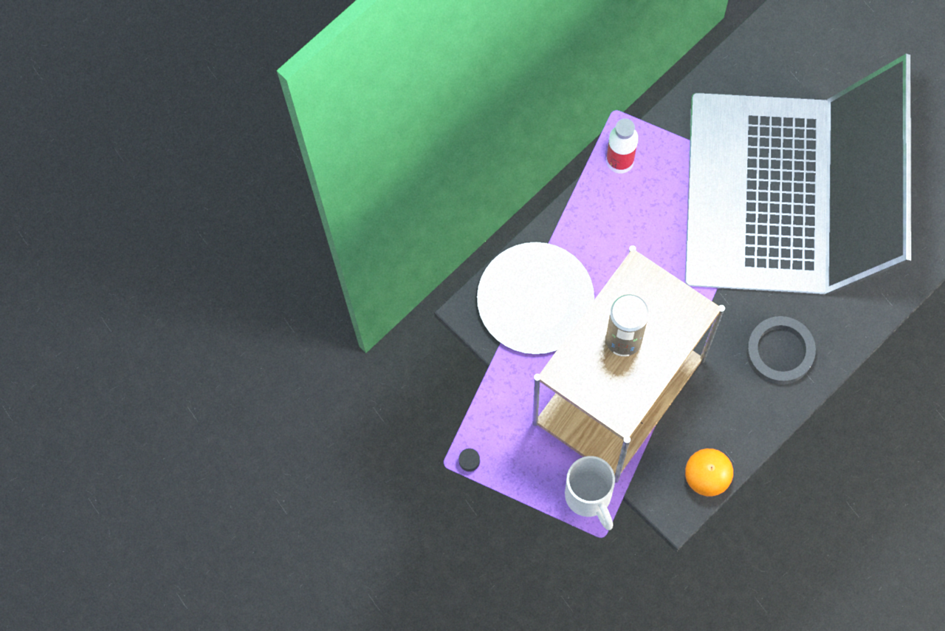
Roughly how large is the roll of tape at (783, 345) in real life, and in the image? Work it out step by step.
Physical size ≈ 11.1 cm
Edge pixels: (761, 378), (799, 322)
Size in the image = √((799 − 761)² + (378 − 322)²) = 68 px
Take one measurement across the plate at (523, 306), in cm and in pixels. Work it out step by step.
Physical size ≈ 18.2 cm
Edge pixels: (499, 340), (565, 251)
Size in the image = √((565 − 499)² + (340 − 251)²) = 111 px
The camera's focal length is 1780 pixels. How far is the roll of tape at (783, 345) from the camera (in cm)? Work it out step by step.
Distance = focal length × physical size / size in the image = 1780 × 11.1 / 68 = 290.6 cm
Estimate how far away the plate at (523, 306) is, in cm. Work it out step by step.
Distance = focal length × physical size / size in the image = 1780 × 18.2 / 111 = 291.9 cm
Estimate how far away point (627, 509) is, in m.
3.60
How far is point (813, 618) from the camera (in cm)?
352.5
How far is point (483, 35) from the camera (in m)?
2.86
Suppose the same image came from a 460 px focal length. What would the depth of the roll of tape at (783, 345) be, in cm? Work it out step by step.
Distance = focal length × physical size / size in the image = 460 × 11.1 / 68 = 75.1 cm
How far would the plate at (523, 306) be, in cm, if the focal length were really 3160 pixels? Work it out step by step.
Distance = focal length × physical size / size in the image = 3160 × 18.2 / 111 = 518.1 cm
